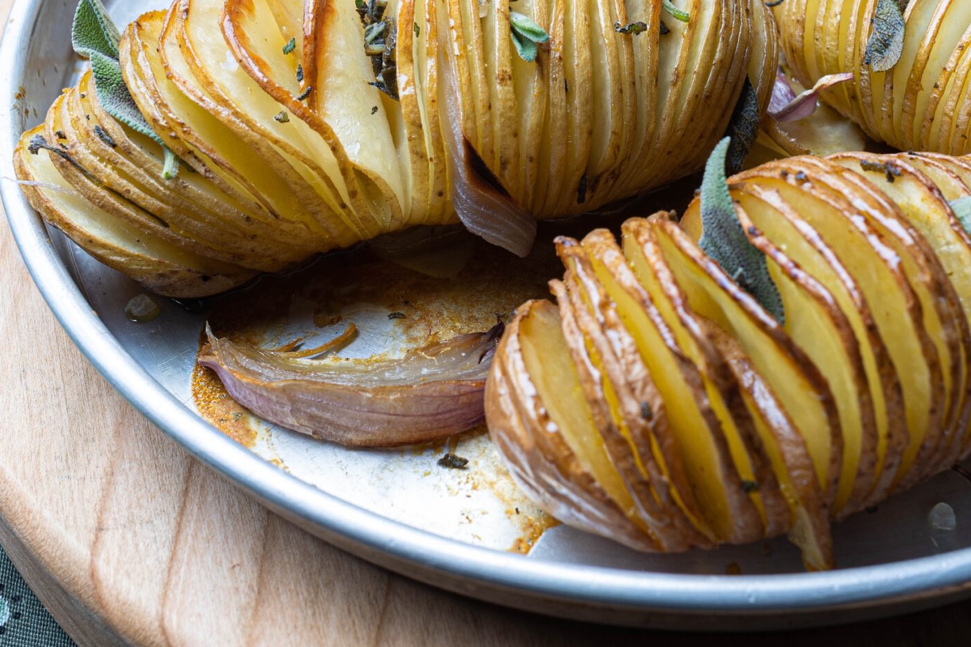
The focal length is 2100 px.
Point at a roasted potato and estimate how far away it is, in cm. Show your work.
Position in the image: (398, 92)
Opposite edges: (21, 177), (764, 12)
Apparent size = √((764 - 21)² + (177 - 12)²) = 761 px
Physical size ≈ 11.6 cm
Depth = focal length × physical size / apparent size = 2100 × 11.6 / 761 = 32.0 cm
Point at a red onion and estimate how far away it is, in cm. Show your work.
Position in the image: (359, 390)
Opposite edges: (199, 362), (483, 394)
Apparent size = √((483 - 199)² + (394 - 362)²) = 286 px
Physical size ≈ 4.3 cm
Depth = focal length × physical size / apparent size = 2100 × 4.3 / 286 = 31.6 cm
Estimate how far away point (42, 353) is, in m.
0.34
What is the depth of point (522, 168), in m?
0.32
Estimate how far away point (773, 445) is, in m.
0.29
